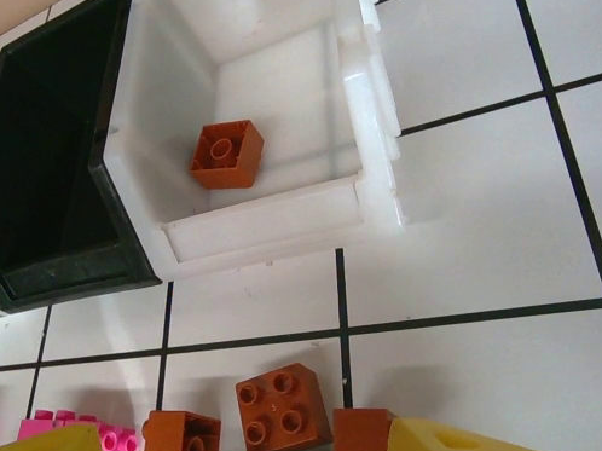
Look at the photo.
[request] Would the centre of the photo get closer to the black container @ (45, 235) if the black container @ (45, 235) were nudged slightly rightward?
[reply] yes
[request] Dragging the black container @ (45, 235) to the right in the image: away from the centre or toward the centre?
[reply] toward the centre
